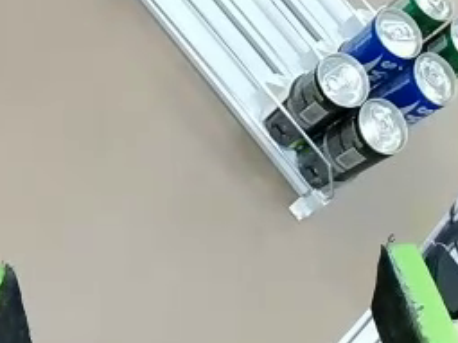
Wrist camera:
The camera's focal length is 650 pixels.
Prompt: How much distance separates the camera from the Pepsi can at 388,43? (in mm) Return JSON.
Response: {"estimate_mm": 556}

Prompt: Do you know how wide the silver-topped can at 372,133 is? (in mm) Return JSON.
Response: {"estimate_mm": 48}

